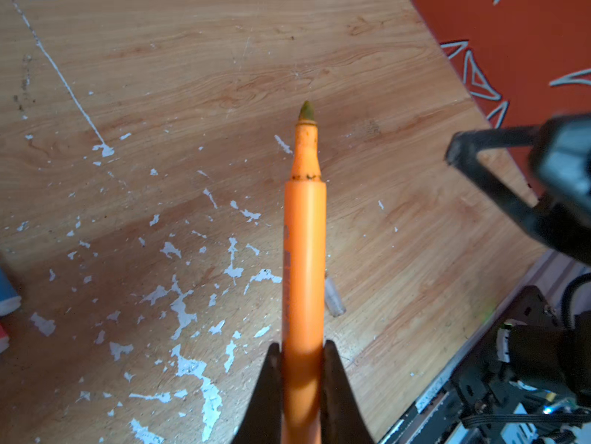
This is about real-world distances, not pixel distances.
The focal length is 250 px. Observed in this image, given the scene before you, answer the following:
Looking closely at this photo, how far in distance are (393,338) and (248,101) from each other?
0.983 ft

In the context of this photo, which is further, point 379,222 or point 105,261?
point 379,222

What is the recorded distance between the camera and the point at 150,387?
0.20m

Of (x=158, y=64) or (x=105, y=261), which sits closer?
(x=105, y=261)

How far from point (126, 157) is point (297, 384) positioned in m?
0.25

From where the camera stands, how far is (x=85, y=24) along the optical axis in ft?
0.84

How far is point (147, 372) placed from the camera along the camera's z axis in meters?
0.20

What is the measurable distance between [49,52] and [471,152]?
0.37 metres

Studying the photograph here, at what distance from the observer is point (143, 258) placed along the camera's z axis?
8.67 inches

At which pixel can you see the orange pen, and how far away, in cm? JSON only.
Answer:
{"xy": [305, 246], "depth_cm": 8.0}

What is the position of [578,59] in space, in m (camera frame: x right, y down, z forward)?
(0.436, -0.234, 0.370)

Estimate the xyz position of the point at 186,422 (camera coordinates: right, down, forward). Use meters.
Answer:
(-0.086, 0.147, 0.202)

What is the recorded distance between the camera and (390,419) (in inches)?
9.82

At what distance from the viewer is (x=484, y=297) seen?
0.33 meters

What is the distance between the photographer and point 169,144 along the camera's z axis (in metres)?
0.25

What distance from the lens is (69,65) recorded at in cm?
24.1

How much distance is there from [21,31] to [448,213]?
51.4cm

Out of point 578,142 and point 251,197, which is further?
point 251,197
